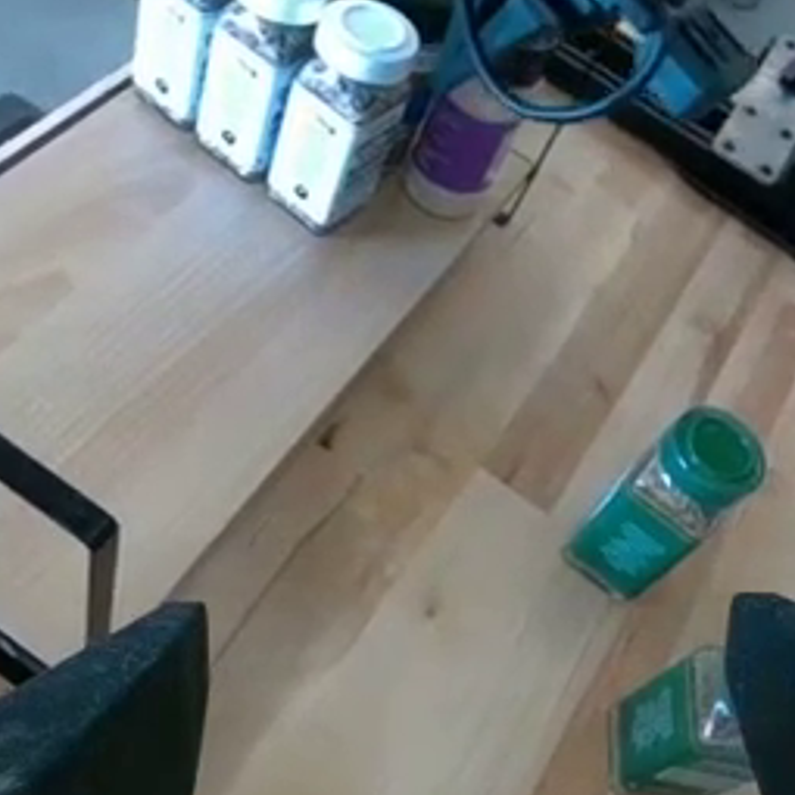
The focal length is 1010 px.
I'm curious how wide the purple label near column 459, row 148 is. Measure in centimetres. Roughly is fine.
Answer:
That'd be about 4 cm.
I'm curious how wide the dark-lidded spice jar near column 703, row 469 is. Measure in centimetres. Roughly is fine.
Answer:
That'd be about 4 cm.
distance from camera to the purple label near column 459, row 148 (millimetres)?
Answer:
Its depth is about 514 mm.
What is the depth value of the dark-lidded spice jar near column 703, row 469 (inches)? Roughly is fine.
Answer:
The depth is 17 in.
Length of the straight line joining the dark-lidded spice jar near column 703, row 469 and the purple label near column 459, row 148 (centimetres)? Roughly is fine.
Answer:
It's about 21 cm.
